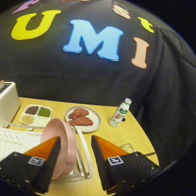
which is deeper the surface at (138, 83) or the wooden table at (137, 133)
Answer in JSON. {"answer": "surface at (138, 83)"}
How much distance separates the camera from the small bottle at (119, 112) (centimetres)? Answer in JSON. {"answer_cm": 46.8}
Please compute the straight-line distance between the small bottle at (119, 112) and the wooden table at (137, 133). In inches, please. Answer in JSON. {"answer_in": 9.5}
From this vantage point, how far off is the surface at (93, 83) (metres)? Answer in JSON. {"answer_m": 0.600}
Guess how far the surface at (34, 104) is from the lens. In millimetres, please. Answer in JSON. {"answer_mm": 433}
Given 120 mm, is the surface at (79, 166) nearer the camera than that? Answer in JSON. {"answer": false}
